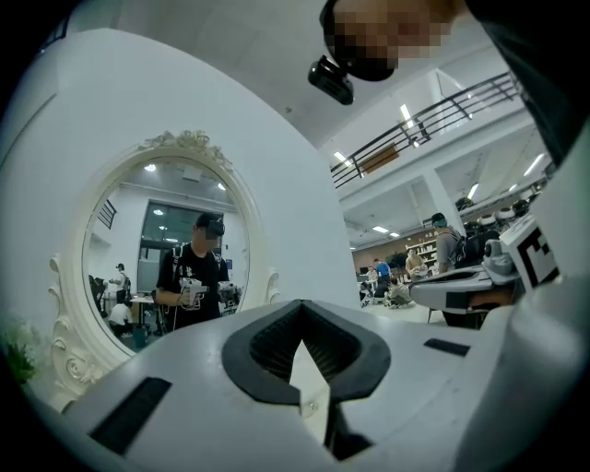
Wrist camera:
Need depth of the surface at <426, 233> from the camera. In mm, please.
4455
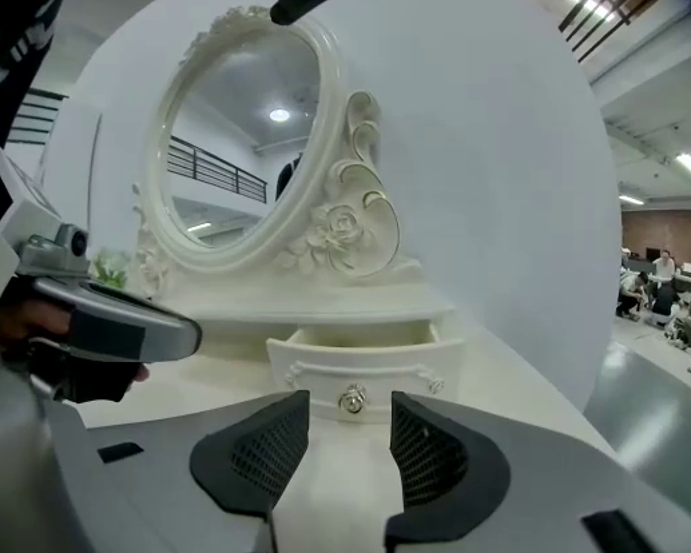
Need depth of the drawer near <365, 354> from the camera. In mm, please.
142
